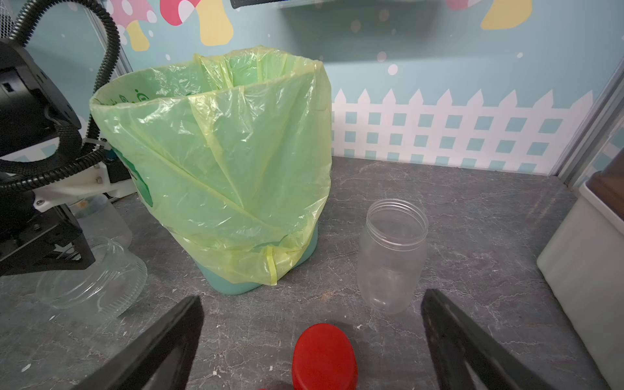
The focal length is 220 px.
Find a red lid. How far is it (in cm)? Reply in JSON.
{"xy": [324, 357], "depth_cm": 22.9}
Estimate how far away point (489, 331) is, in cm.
26.2
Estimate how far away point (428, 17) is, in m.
0.44
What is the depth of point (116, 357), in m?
0.06
